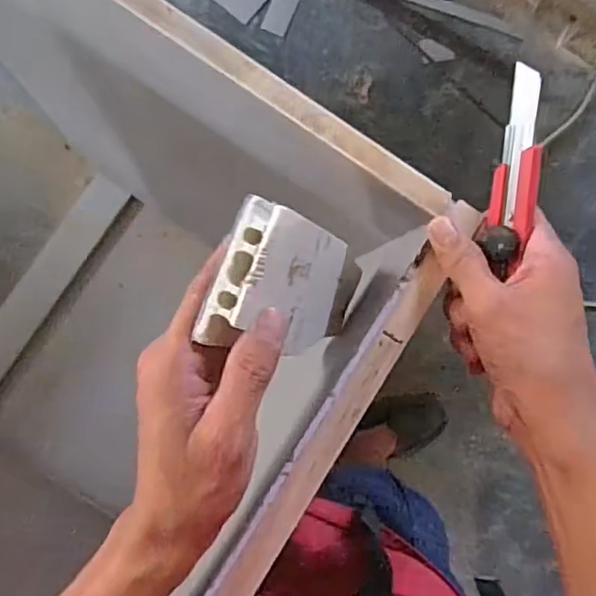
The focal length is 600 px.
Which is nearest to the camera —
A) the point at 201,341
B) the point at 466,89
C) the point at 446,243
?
the point at 201,341

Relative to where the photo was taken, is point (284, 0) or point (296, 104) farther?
point (284, 0)

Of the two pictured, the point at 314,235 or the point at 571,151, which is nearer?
the point at 314,235

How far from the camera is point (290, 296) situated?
0.317 m

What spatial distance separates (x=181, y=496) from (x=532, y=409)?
176 millimetres

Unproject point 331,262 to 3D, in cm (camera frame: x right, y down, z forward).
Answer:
(2.0, -2.2, 35.7)

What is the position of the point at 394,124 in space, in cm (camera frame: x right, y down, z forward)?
(23.5, -42.2, 143.0)

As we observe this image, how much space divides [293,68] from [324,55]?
80mm

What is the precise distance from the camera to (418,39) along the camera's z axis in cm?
136.3

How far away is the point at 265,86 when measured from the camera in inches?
13.65

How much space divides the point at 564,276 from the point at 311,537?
285mm

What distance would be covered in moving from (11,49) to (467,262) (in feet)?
4.264

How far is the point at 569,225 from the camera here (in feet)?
4.701

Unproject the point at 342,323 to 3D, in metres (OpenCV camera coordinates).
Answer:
(0.031, 0.017, 0.419)

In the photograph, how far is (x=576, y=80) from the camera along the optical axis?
1.430m

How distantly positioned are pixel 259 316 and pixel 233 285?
0.021 metres

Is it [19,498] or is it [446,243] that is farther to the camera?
[19,498]

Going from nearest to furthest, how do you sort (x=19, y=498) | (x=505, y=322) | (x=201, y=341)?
(x=201, y=341) < (x=505, y=322) < (x=19, y=498)

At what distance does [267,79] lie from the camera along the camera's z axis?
34.7 cm

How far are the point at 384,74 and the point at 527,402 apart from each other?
1236mm

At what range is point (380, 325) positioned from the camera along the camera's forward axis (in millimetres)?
350

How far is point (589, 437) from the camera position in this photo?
290mm

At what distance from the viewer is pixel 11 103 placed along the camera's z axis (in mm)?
1316
